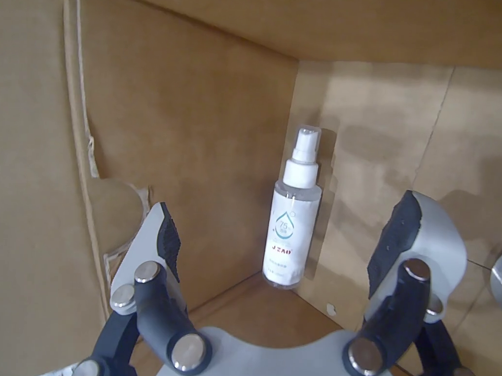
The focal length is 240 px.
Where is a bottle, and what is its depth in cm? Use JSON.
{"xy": [296, 198], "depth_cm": 17.7}
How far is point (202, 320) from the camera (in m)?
0.198
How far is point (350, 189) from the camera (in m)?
0.183
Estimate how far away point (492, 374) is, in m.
0.138
